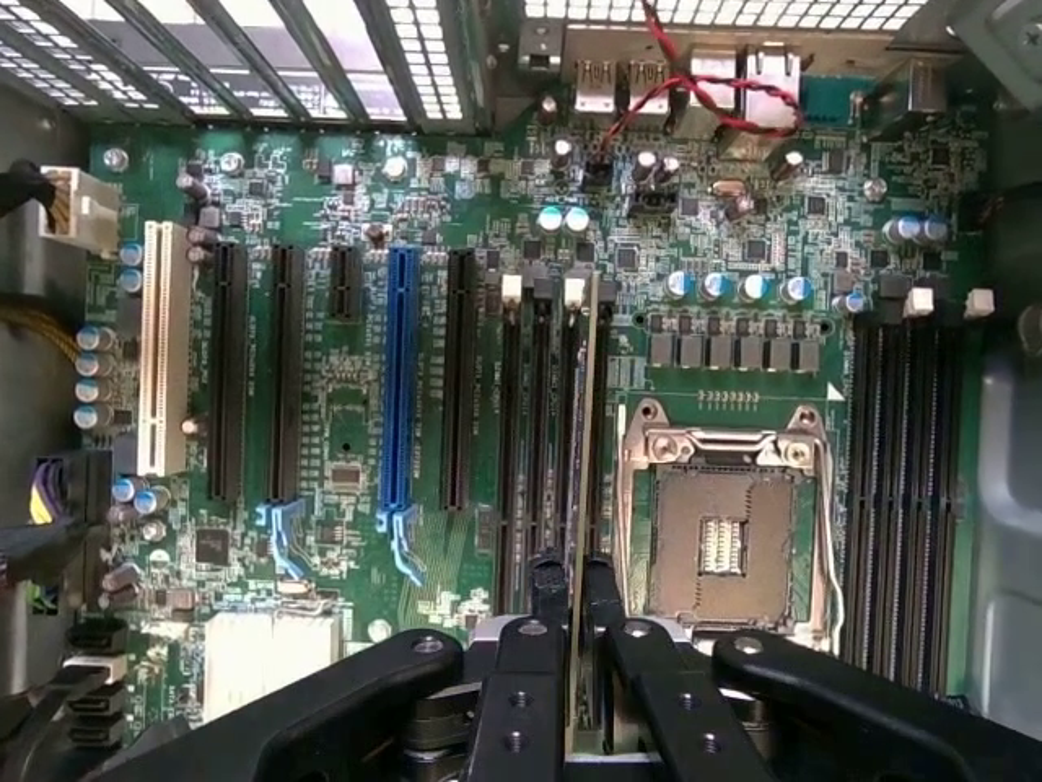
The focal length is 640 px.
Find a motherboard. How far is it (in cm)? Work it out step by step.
Pixel: (402, 365)
Endpoints: (80, 424), (962, 380)
Span in pixels = sqrt((962 - 80)^2 + (424 - 380)^2) = 883 px
Physical span: about 30.6 cm
Distance from the camera = focal length * physical span / span in pixels = 640 * 30.6 / 883 = 22.2 cm
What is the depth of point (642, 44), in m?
0.197
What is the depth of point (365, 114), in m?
0.215
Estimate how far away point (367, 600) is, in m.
0.228
